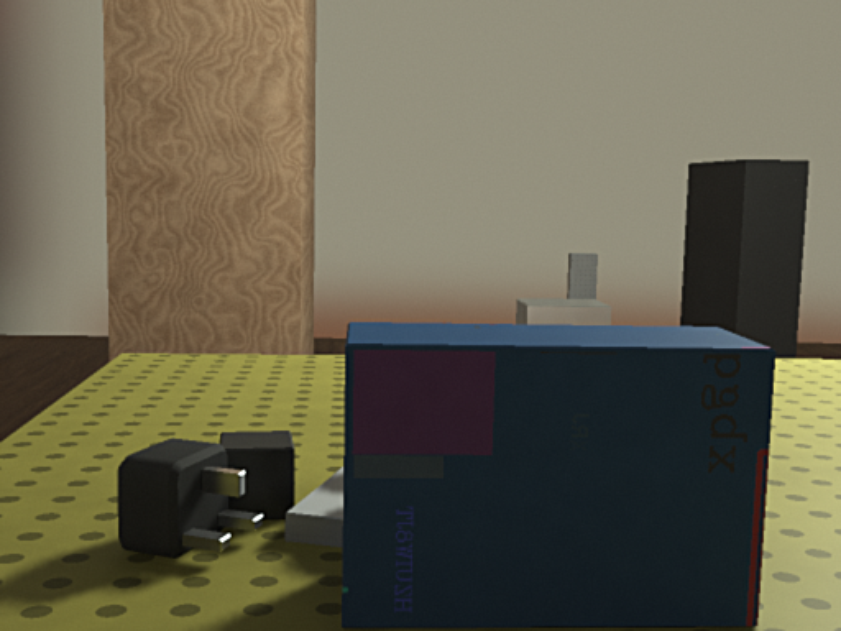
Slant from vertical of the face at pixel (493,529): 0°
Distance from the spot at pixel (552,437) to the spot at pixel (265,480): 13.5 cm
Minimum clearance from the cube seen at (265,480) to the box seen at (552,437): 5.3 cm
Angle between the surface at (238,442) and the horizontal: 2°
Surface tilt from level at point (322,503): 0°
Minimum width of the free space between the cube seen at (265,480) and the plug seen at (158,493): 0.6 cm
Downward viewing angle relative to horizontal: 7°
